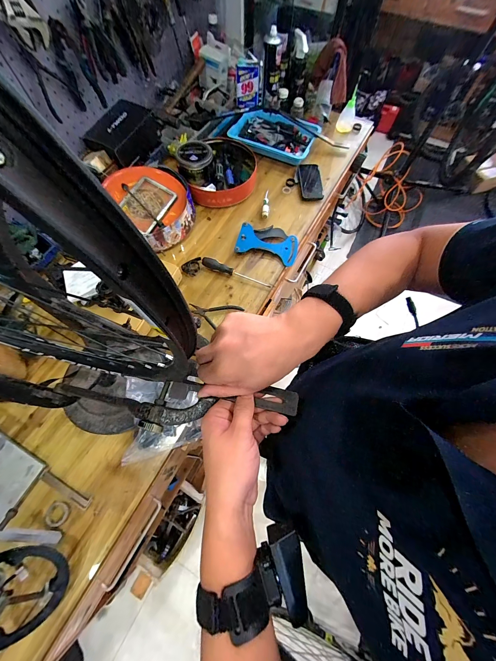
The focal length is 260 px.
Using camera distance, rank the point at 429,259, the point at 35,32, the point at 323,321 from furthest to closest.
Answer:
the point at 35,32, the point at 429,259, the point at 323,321

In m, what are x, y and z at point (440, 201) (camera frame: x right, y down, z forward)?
(1.658, -1.111, 2.229)

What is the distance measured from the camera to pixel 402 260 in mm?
327

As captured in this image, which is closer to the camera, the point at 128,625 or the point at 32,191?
the point at 32,191

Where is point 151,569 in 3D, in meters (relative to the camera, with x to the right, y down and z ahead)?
(-0.362, 0.897, 0.969)

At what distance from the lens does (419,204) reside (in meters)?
2.175

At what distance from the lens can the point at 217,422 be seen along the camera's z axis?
10.91 inches

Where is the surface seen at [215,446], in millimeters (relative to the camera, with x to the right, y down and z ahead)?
(-32, 115, 255)

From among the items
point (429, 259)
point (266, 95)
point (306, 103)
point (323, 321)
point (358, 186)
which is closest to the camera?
point (323, 321)

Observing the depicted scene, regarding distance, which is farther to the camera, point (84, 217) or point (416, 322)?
point (84, 217)

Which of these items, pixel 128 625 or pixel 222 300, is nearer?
pixel 222 300

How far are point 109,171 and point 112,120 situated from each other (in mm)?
165

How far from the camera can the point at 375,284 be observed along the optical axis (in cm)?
32.1

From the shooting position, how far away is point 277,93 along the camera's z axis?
105.4 cm

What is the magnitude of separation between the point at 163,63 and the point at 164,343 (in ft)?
3.612

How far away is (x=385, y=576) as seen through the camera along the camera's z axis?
17.8cm

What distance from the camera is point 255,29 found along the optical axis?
0.934 metres

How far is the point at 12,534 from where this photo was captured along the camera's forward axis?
0.472 metres

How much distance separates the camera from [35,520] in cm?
56.7

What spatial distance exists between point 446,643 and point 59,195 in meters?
1.129

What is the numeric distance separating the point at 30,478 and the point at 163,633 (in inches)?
44.14

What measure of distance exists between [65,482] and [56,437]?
4.25 inches

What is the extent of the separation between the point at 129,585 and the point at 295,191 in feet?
5.945
